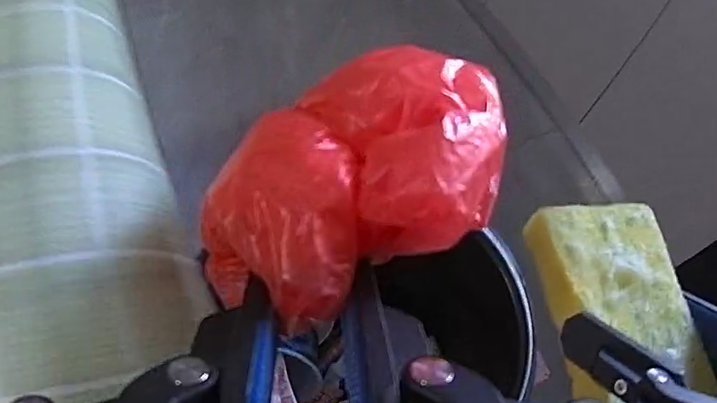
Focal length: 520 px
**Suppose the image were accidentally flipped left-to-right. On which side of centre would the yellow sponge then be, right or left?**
left

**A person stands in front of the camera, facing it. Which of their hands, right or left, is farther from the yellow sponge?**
right

